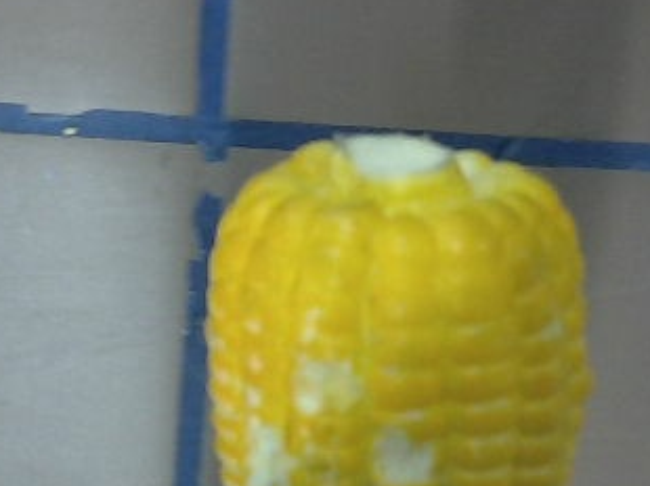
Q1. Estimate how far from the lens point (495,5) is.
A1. Around 32.6cm

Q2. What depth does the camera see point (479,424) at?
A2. Around 11.7cm

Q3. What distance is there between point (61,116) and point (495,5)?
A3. Around 15.2cm

